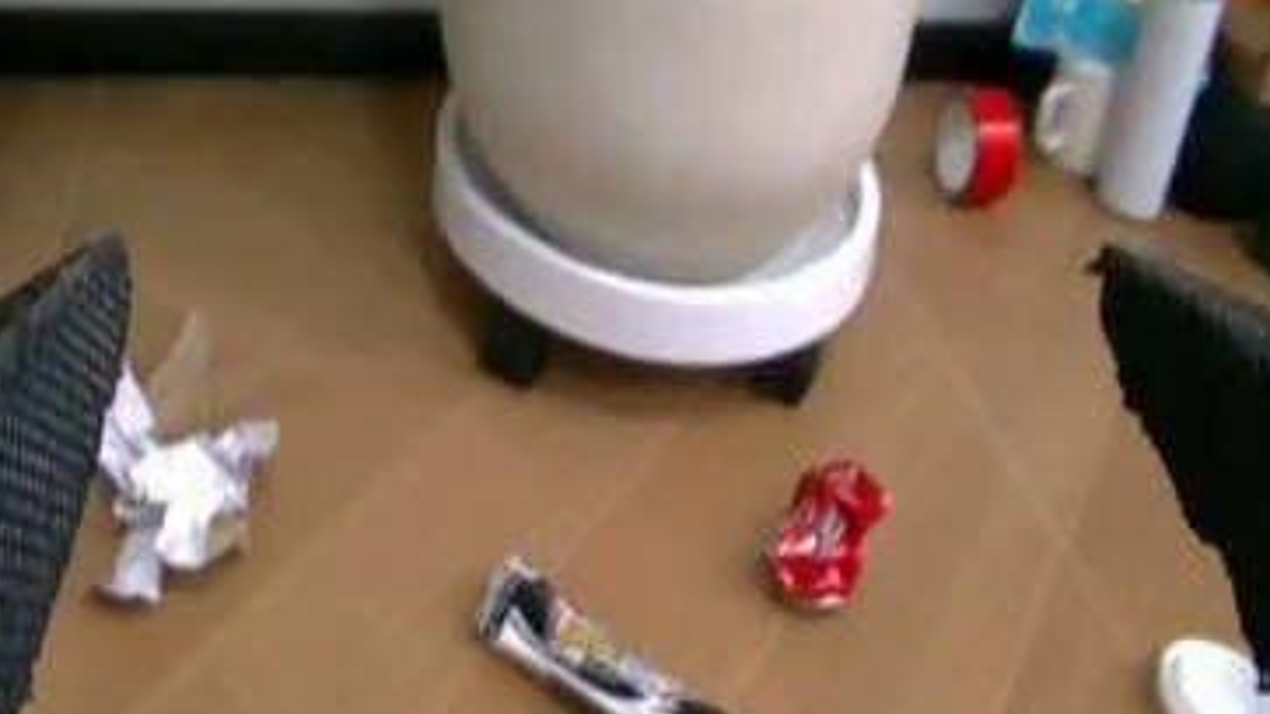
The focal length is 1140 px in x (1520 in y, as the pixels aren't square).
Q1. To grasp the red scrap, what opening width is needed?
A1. About 5.8 cm.

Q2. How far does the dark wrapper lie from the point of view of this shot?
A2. About 69.1 cm.

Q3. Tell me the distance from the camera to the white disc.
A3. About 74.4 cm.

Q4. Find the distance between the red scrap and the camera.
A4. About 78.8 cm.

